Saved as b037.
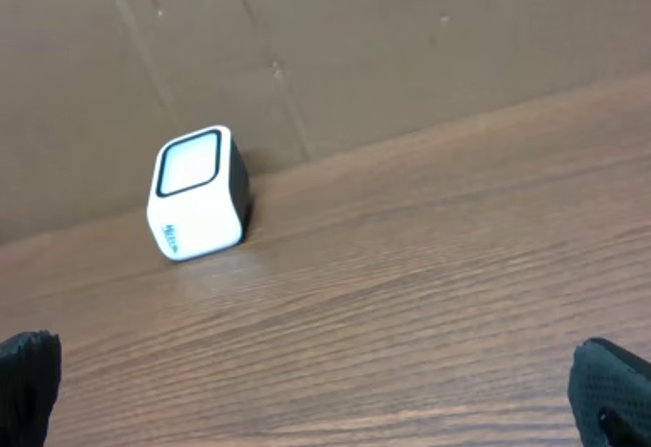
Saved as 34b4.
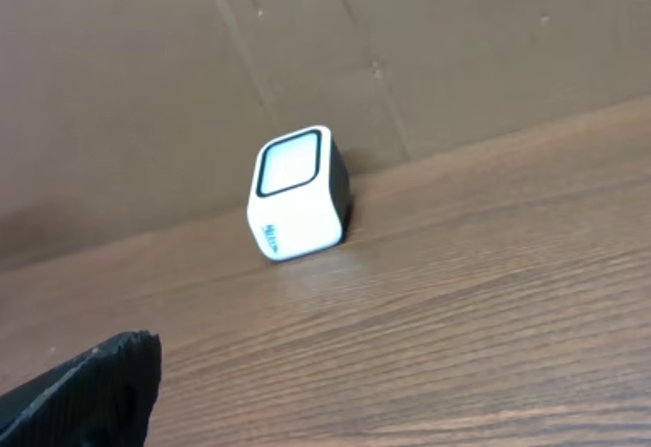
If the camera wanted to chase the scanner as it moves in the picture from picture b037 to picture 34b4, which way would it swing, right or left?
Right
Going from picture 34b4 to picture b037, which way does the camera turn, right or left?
Right
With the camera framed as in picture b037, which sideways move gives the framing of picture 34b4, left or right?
Left
